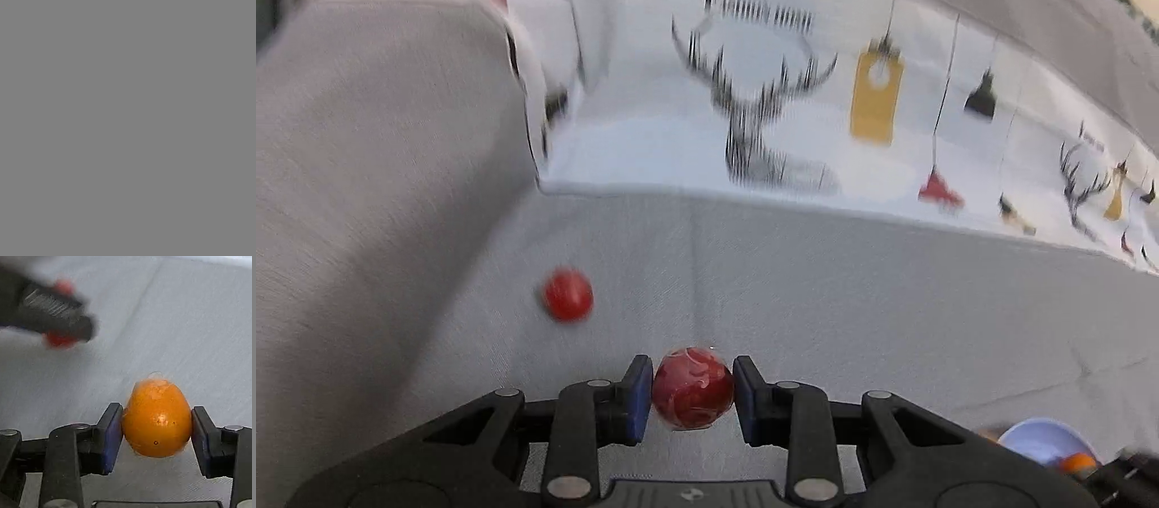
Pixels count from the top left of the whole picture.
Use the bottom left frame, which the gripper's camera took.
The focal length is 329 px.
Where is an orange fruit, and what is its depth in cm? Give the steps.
Pixel: (156, 421)
Endpoints: (150, 457), (167, 379)
Span in the image = √((167 − 150)² + (457 − 379)²) = 80 px
Actual span ≈ 3.4 cm
Distance = focal length × actual span ÷ span in the image = 329 × 3.4 ÷ 80 = 14.0 cm
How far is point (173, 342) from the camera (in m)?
0.31
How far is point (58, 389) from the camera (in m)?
0.27
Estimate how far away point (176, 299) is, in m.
0.36
